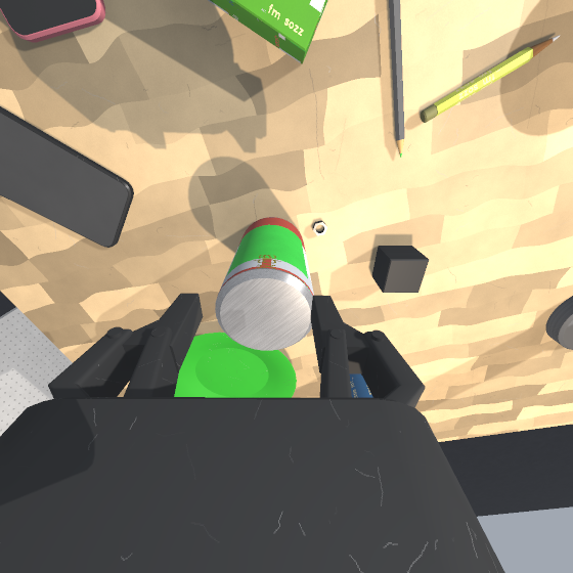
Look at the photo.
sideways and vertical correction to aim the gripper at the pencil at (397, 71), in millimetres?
101 mm right; 111 mm up
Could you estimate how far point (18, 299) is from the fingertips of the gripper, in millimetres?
351 mm
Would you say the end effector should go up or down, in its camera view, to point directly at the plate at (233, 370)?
down
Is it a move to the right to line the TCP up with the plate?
nope
